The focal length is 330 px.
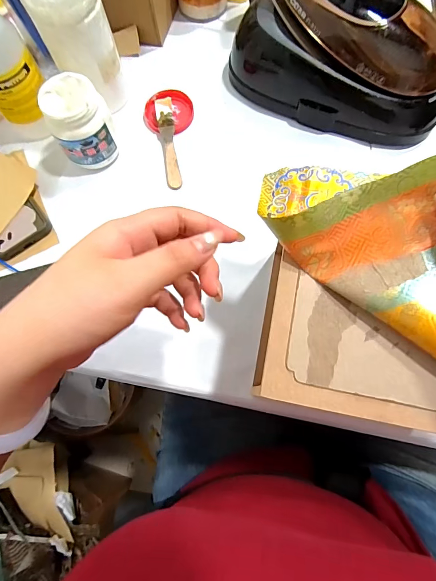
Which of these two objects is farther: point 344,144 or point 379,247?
point 344,144

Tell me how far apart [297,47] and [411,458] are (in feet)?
1.85

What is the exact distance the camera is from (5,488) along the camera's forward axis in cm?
65.0

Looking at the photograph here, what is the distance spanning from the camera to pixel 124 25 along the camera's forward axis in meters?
0.50

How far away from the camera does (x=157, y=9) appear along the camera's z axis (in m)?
0.49

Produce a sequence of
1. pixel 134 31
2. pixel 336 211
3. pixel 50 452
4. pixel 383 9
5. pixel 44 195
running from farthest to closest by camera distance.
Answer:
pixel 50 452 → pixel 134 31 → pixel 44 195 → pixel 383 9 → pixel 336 211

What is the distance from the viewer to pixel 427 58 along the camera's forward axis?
0.42m

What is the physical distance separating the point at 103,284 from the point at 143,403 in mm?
972

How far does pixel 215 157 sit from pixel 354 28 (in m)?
0.22

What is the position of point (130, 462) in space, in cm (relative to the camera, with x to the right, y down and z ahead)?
(-27.0, 53.0, 102.6)

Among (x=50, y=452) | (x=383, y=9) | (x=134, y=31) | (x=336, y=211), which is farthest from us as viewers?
(x=50, y=452)

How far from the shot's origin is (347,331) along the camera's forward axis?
24.8 centimetres

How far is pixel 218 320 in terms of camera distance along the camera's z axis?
39.8 centimetres

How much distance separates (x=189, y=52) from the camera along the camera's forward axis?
535 mm

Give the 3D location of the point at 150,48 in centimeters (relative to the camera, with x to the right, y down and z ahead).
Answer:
(-10.7, -38.5, 53.5)

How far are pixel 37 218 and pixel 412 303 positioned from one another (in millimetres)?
441

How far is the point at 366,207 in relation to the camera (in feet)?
0.79

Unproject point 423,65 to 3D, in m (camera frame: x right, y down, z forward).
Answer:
(0.258, -0.283, 0.417)

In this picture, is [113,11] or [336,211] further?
[113,11]

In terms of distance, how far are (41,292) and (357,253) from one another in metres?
0.21

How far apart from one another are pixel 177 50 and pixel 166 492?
68.9cm

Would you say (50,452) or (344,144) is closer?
(344,144)

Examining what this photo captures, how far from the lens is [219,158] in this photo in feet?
1.57
